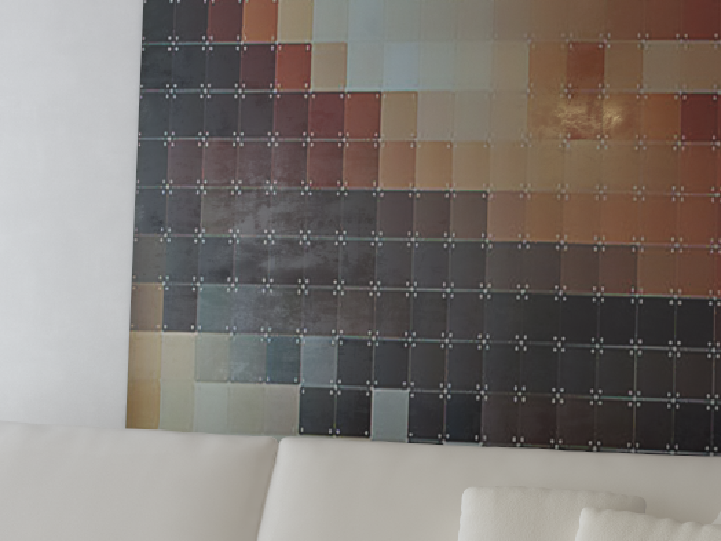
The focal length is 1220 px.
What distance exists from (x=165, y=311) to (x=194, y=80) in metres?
0.69

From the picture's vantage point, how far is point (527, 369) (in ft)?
11.3

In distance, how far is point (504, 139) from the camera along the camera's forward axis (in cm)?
347

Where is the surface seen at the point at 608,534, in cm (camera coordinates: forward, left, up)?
(235, -48, -51)

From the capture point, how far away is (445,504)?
8.90 feet

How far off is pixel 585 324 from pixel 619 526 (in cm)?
111

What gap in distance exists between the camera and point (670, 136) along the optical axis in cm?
335

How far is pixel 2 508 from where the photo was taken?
9.58 feet

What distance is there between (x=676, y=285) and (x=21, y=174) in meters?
2.00

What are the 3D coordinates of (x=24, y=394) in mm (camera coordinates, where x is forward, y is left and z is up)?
(3830, 1012, -373)

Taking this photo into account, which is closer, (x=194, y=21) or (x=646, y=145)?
(x=646, y=145)

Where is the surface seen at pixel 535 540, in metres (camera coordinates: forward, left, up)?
(2.46, -0.36, -0.55)

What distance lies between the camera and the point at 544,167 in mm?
3438

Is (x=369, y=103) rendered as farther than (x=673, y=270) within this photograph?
Yes

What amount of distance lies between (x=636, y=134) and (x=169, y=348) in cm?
151

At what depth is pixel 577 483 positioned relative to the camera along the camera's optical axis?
2687 mm

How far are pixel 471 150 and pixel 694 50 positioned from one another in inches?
27.2

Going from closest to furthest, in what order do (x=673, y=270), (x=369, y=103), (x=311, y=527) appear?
1. (x=311, y=527)
2. (x=673, y=270)
3. (x=369, y=103)

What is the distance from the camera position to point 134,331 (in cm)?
373

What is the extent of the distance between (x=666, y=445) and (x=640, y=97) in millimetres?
979

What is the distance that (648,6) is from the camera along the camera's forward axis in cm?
337

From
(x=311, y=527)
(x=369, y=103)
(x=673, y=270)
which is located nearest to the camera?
(x=311, y=527)
